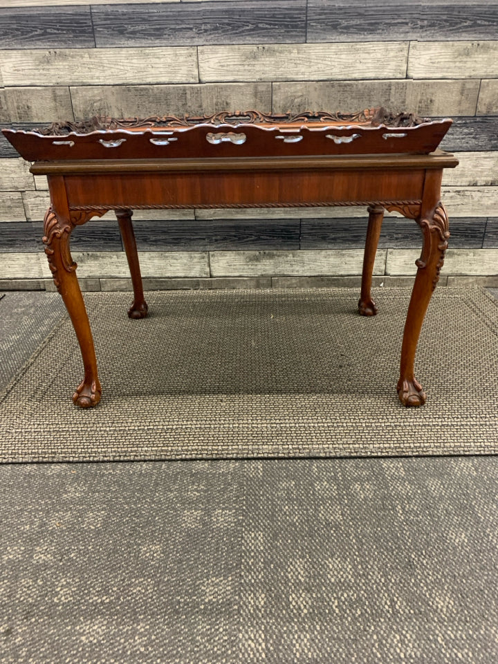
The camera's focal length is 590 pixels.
What is the true 3D distance from the table apron near (242, 187) to the cabriole leg near (422, 299)? Reply in plain English.
Between the table apron near (242, 187) and the cabriole leg near (422, 299), the distance is 392 millimeters.
What's the end-to-end length of the table apron? Reply in plain English.
Judging from the image, the table apron is about 640 millimeters long.
